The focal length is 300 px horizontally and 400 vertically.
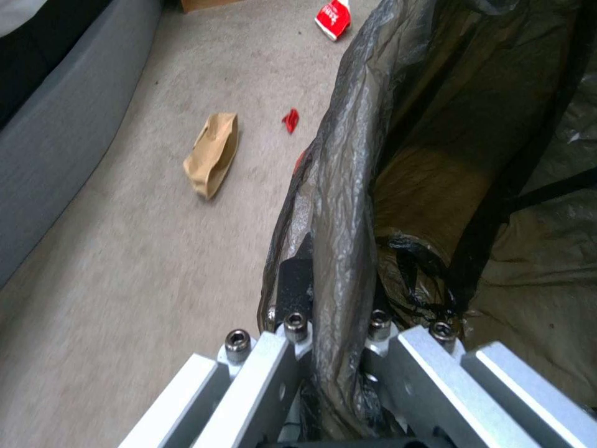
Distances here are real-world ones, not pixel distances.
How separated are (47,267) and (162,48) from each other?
27.75 inches

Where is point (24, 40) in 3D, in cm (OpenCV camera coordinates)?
(-53.9, -27.7, 59.4)

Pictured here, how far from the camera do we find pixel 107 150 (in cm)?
79.4

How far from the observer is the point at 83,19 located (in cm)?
73.6

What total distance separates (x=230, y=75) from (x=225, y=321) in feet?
2.075

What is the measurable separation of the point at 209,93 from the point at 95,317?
1.834ft

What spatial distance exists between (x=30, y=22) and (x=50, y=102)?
4.63 inches

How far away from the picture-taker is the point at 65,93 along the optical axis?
66.1cm

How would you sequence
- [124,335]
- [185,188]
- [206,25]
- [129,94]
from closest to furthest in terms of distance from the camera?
[124,335]
[185,188]
[129,94]
[206,25]

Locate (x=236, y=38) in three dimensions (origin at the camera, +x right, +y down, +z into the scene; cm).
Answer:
(-21.6, -49.8, 106.7)

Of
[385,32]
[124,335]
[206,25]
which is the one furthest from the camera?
[206,25]

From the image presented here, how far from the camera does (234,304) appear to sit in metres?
0.568

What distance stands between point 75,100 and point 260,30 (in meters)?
0.621

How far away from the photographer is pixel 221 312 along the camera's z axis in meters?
0.563

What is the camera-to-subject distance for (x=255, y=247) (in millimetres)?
626

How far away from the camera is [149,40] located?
41.35 inches

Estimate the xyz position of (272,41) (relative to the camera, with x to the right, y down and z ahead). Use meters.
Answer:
(-0.085, -0.474, 1.029)

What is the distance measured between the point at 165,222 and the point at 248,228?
0.192 meters

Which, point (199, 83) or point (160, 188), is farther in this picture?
point (199, 83)

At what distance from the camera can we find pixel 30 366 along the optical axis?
1.742ft

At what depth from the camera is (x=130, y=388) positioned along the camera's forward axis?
0.505 metres

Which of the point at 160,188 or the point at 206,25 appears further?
the point at 206,25

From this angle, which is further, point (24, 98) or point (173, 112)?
point (173, 112)
